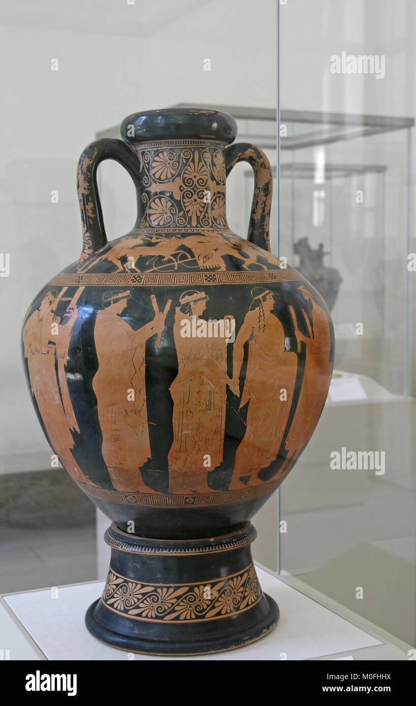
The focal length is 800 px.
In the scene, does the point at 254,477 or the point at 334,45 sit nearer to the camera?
the point at 254,477

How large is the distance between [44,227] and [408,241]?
1024 millimetres

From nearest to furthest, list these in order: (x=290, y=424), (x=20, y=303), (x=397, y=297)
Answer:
(x=290, y=424) → (x=397, y=297) → (x=20, y=303)

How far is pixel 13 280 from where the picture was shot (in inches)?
89.6

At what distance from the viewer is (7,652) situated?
1.57 metres

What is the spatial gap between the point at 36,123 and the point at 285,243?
2.52 feet

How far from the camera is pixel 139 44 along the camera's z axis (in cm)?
221

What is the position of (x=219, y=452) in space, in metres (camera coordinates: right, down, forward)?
(0.02, 0.16, 1.31)

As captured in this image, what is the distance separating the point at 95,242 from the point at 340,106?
943mm

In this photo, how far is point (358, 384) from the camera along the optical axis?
2137 mm

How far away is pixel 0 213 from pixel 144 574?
1186mm

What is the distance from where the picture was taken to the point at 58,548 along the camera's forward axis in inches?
93.4

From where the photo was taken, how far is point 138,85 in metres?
2.24

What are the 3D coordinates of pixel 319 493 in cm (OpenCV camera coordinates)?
(31, 39, 222)

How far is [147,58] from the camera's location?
87.3 inches

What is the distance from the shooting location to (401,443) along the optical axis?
73.7 inches

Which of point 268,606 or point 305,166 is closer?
point 268,606

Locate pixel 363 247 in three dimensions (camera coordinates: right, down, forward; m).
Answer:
(0.41, -0.28, 2.12)

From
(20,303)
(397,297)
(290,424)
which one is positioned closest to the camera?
(290,424)

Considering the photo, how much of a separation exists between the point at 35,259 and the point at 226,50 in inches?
31.1

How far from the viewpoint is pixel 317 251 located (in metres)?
2.30

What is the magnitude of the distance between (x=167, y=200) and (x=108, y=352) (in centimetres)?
34
